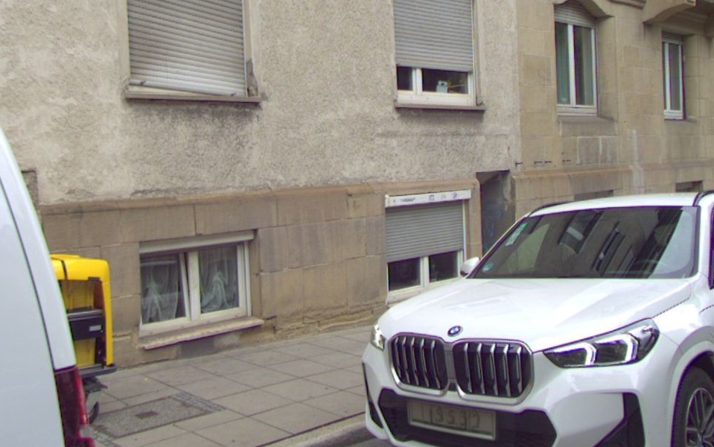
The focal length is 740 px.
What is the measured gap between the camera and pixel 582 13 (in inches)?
531

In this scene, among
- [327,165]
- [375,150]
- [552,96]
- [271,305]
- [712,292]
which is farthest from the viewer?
[552,96]

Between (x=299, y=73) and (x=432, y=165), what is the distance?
8.35 ft

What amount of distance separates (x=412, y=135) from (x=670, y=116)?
8.29m

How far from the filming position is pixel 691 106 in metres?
16.8

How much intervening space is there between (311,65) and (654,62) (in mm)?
9142

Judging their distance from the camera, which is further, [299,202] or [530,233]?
[299,202]

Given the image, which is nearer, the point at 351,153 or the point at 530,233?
the point at 530,233

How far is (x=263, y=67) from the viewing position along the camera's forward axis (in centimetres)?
784

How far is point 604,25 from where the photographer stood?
13914mm

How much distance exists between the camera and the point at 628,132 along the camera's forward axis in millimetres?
14154

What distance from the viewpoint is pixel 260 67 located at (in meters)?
7.78

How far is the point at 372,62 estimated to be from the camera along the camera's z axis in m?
9.09

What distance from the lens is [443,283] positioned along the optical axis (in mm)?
5124

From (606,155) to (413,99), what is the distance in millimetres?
5221

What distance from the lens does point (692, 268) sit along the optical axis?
178 inches

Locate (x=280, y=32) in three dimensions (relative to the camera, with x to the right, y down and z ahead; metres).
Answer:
(-0.83, -2.00, 7.97)

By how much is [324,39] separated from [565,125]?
555 cm

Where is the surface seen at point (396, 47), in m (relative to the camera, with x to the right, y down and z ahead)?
(0.49, -2.15, 9.44)

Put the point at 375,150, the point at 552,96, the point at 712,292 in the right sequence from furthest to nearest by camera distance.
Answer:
the point at 552,96
the point at 375,150
the point at 712,292

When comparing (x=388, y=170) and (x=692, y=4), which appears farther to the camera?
(x=692, y=4)

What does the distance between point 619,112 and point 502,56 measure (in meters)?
3.80

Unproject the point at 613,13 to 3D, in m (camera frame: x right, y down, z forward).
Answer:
(4.51, -3.61, 13.79)
